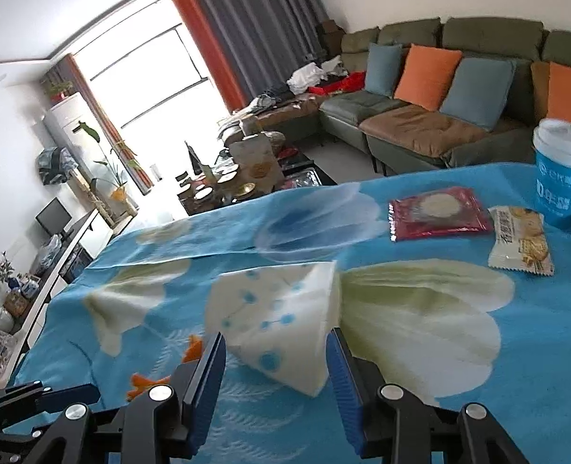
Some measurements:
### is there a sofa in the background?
yes, there is

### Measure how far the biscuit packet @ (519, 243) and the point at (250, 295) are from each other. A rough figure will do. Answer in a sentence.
A straight line from the biscuit packet @ (519, 243) to the point at (250, 295) would be 19 cm long.

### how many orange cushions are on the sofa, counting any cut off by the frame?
two

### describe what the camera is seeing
A black gripper is over a table with a blue patterned cloth holding a folded cloth and small packets, with a cushioned sofa and curtained windows in a tilted room behind.

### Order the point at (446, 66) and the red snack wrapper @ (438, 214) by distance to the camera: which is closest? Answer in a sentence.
Between the red snack wrapper @ (438, 214) and the point at (446, 66), the nearer to the camera turns out to be the red snack wrapper @ (438, 214).

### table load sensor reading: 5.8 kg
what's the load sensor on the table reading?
5.8 kg

